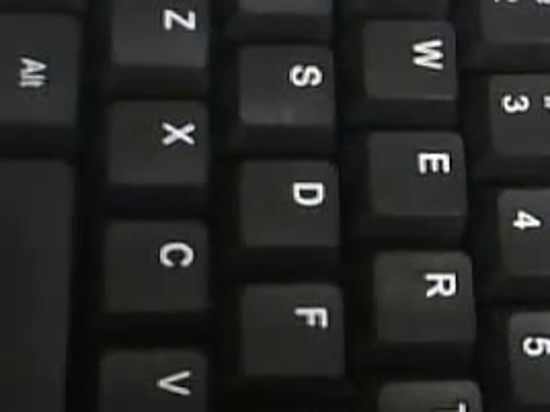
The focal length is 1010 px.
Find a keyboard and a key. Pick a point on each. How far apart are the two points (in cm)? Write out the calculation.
Keyboard: at (257, 171), depth ≈ 14.8 cm
Key: at (21, 89), depth ≈ 14.9 cm
Gap across the image ≈ 3.7 cm
Depth gap = 14.9 − 14.8 = 0.1 cm
Total distance = √(gap across the image² + depth gap²) = √(3.7² + 0.1²) = 3.7 cm
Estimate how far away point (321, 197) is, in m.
0.147
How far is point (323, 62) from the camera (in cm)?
15.4
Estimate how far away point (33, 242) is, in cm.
14.3
